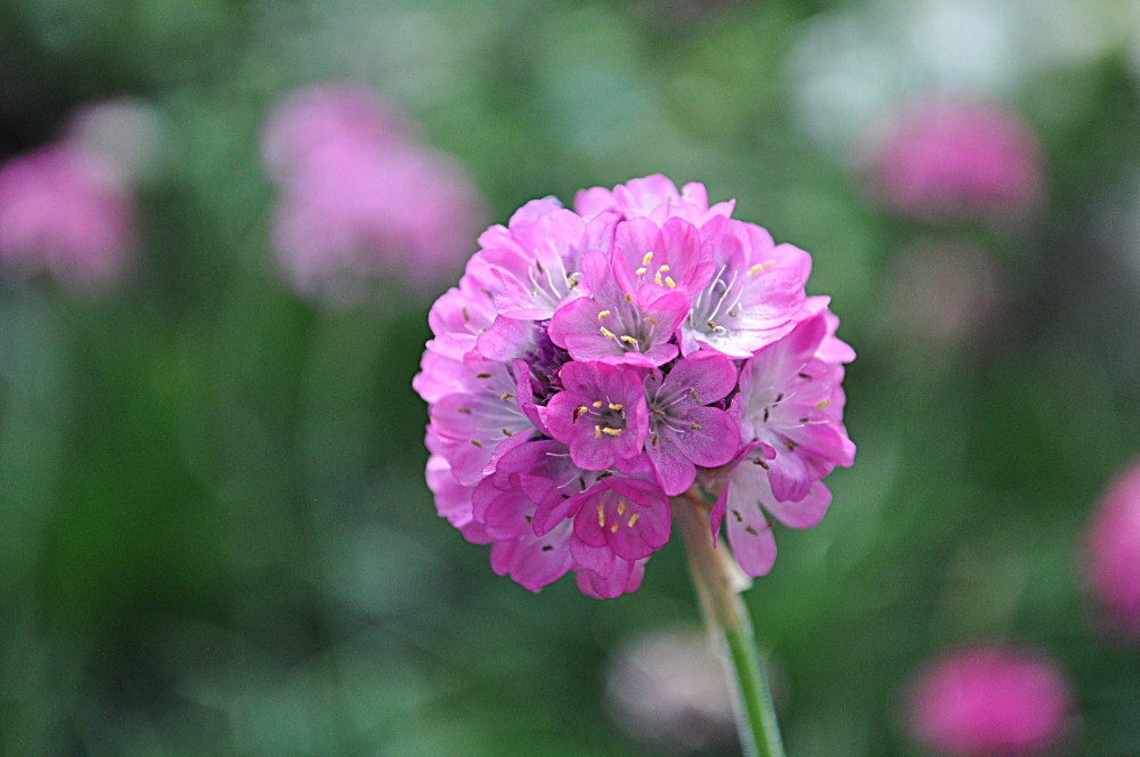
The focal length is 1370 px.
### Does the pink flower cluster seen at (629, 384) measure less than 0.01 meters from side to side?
no

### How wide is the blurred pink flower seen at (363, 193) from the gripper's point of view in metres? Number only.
0.024

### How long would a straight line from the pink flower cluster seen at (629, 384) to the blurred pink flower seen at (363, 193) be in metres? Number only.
0.105

